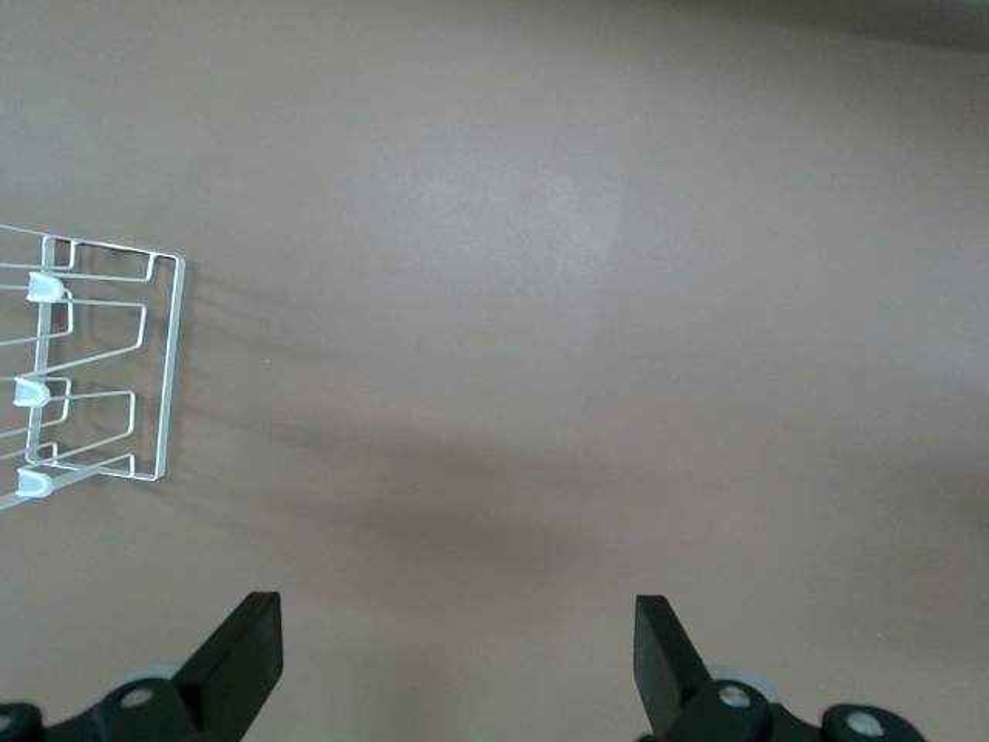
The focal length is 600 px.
Estimate the camera's range to the rack at (x=39, y=401). (Unit: metres) Leave out the unit.
Answer: 0.445
How far must I translate sideways so my jaws align with the rack at (x=39, y=401)? (Unit: metres)
Answer: left 0.335
